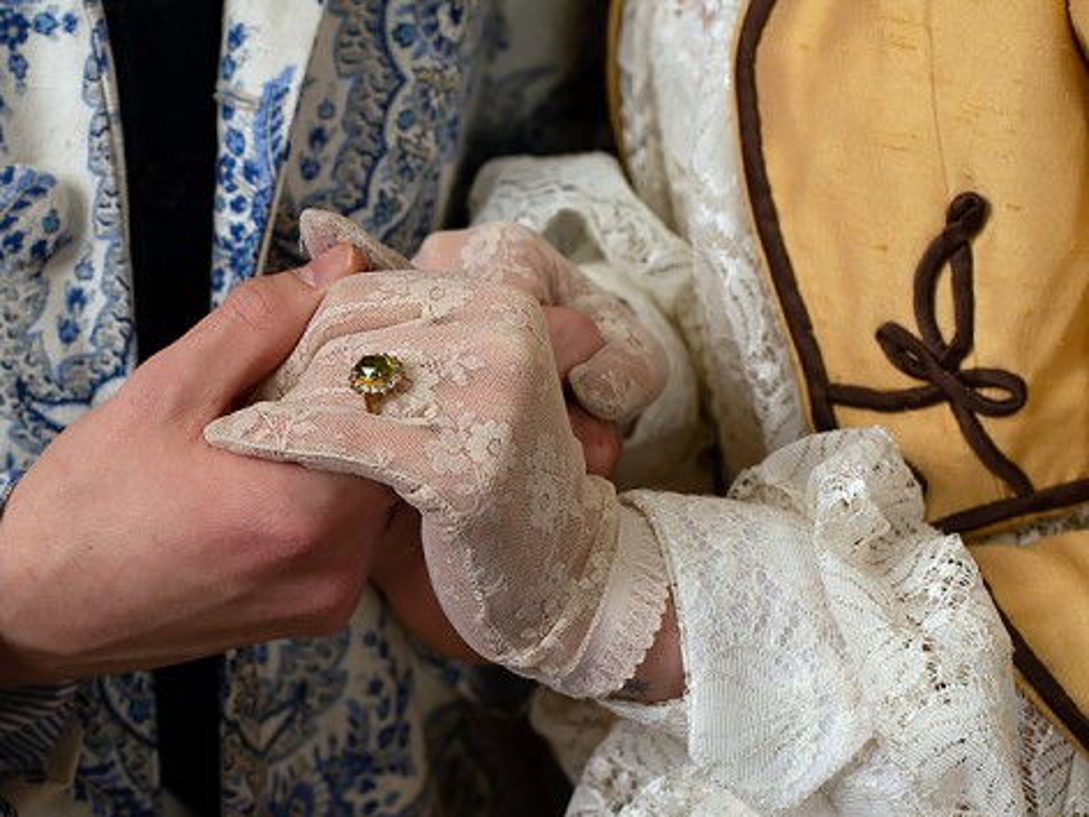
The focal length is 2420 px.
Judging from the image, how far is the white lace glove located at (474, 467) from the brown decorative knot located at (951, 351) in cm? Digits only. Answer: 17.1
Please work out how wide the brown decorative knot is. (in cm) Digits only. Answer: 5.5
Quick question, how long is the brown decorative knot in cm? Digits only. Answer: 8.9
